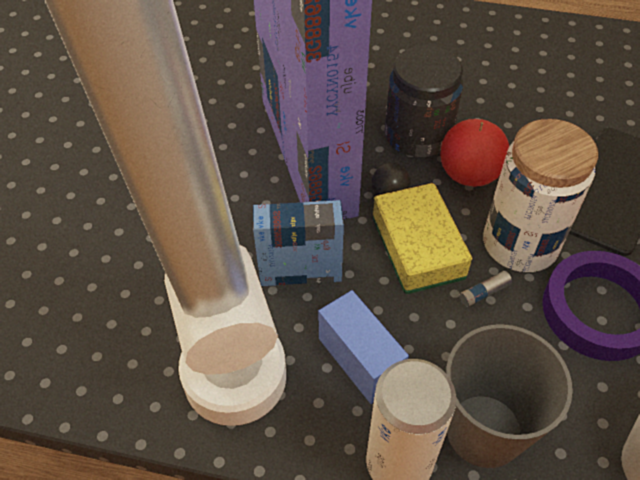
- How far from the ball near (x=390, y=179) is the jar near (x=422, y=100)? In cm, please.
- 8.4 cm.
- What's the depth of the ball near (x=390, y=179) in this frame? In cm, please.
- 71.1 cm.
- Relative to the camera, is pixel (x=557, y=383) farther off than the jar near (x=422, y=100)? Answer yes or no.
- No.
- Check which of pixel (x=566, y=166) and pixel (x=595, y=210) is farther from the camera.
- Pixel (x=595, y=210).
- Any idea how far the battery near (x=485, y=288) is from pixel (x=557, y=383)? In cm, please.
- 14.6 cm.
